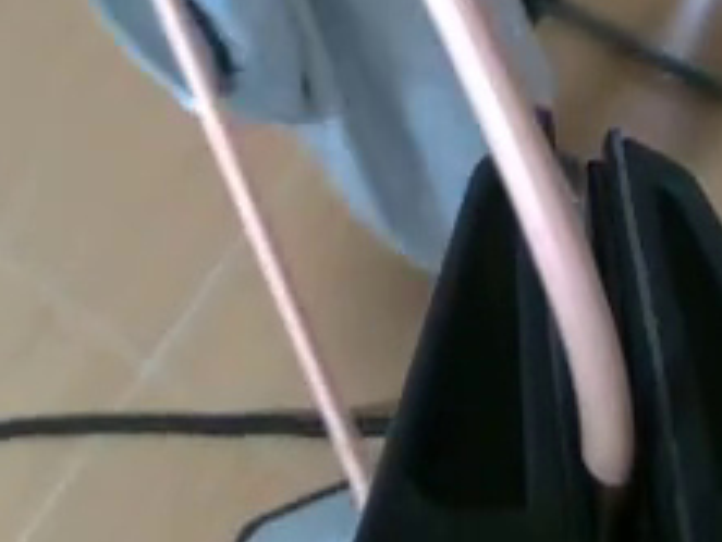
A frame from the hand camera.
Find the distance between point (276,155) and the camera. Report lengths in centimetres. 123.7 cm
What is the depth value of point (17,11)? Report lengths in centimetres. 136.1 cm
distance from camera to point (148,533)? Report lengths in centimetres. 115.3 cm
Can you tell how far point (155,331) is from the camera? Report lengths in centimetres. 120.7 cm
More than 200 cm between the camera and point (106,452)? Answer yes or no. no
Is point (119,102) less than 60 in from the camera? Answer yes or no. yes
